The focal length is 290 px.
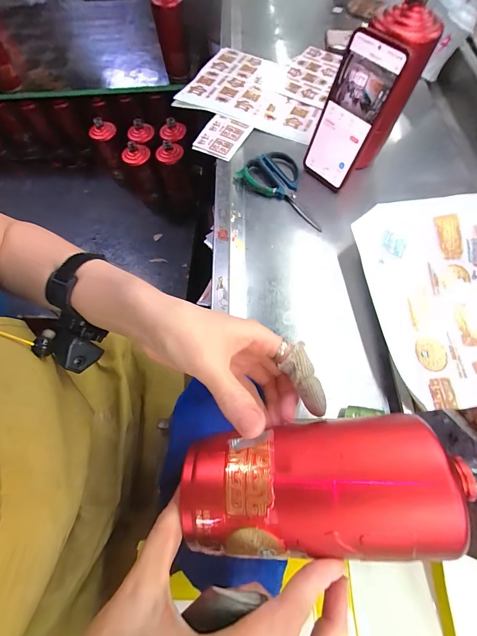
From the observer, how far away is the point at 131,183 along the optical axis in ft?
3.124

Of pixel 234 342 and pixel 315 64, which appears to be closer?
pixel 234 342

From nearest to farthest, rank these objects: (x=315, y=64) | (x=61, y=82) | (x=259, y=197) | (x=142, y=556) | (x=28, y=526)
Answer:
(x=28, y=526) < (x=142, y=556) < (x=259, y=197) < (x=315, y=64) < (x=61, y=82)

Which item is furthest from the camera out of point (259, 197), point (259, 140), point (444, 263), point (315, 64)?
point (315, 64)

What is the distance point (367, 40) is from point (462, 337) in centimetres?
37.4

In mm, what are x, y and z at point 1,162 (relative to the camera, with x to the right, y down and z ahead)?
(-922, -605, 1112)

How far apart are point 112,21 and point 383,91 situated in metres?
1.265

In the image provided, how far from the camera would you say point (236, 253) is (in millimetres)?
407

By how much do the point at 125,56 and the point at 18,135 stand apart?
48.4cm

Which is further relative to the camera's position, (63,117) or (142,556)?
(63,117)

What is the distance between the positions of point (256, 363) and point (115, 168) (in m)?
0.938

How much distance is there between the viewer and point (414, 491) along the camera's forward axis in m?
0.175

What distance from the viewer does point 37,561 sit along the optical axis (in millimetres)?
162

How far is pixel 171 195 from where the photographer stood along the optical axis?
96.4 cm

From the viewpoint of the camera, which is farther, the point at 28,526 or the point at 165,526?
the point at 165,526

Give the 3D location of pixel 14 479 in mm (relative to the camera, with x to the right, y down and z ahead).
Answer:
(-111, 80, 142)

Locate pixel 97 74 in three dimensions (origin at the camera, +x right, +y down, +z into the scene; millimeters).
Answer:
(-534, -922, 1084)

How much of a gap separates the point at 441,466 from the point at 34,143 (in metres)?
1.462

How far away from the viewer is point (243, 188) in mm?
452

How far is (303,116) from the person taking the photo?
21.18 inches

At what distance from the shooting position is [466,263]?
37.6 cm

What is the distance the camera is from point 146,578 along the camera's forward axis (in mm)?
162

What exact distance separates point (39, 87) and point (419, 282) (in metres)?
1.235
